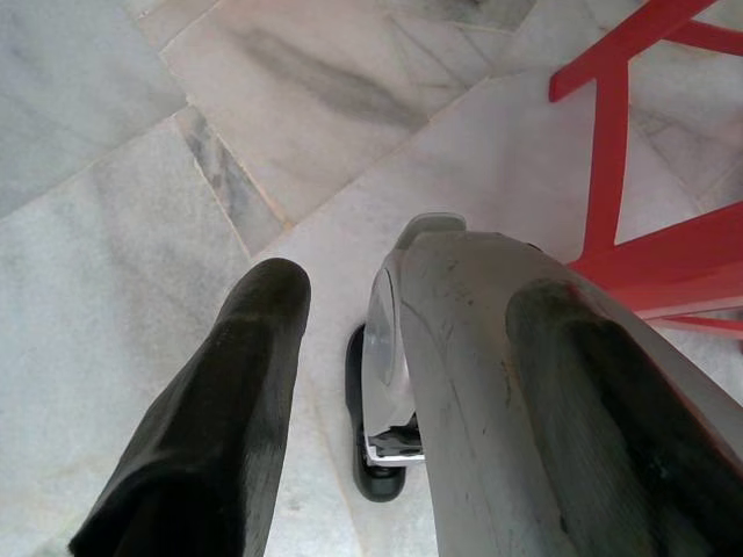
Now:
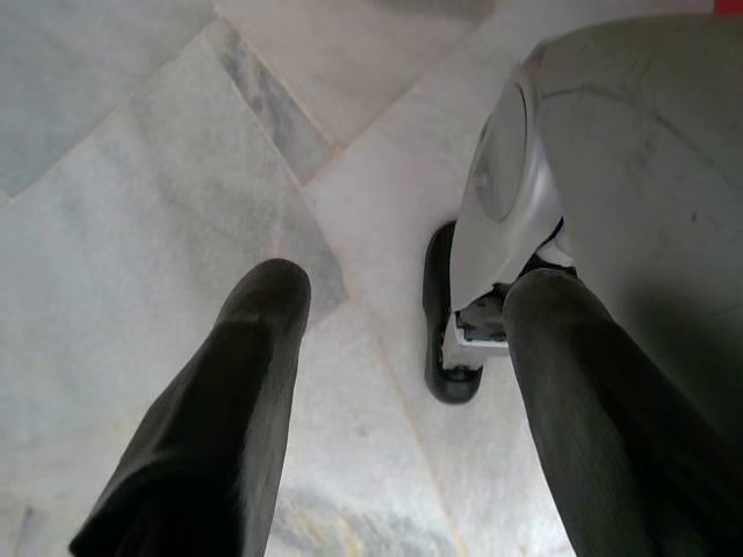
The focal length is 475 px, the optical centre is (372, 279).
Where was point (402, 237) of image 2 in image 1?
[342, 309]
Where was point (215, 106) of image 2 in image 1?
[175, 178]
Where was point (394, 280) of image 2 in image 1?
[332, 349]
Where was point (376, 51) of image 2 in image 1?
[328, 146]
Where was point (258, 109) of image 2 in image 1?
[216, 185]
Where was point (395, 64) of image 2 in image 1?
[344, 158]
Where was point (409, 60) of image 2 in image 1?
[356, 156]
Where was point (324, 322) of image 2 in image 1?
hidden
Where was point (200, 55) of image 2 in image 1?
[167, 133]
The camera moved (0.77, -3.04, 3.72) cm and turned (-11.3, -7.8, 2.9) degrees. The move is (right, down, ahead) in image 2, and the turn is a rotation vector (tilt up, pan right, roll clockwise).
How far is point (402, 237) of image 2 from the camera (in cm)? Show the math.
In image 1: (342, 309)
Lens distortion: small
Without the rotation = (342, 309) rotated by (11.3, 7.8, -2.9) degrees = (406, 215)
Disparity in y = 215 − 237 = -22 px
Pixels from centre = 215 − 279 = -64 px
Depth = (focal length × move down − pixels from centre × move ahead) ÷ disparity = (475 × (-3.04) − (-64) × 3.72) ÷ (-22) = (-1444 − (-238.08)) ÷ (-22) = -1205.92 ÷ (-22) = 54.8 cm
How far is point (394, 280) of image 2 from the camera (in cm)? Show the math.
In image 1: (332, 349)
Lens distortion: small
Without the rotation = (332, 349) rotated by (11.3, 7.8, -2.9) degrees = (398, 255)
Disparity in y = 255 − 280 = -25 px
Pixels from centre = 255 − 279 = -24 px
Depth = (focal length × move down − pixels from centre × move ahead) ÷ disparity = (475 × (-3.04) − (-24) × 3.72) ÷ (-25) = (-1444 − (-89.28)) ÷ (-25) = -1354.72 ÷ (-25) = 54.2 cm
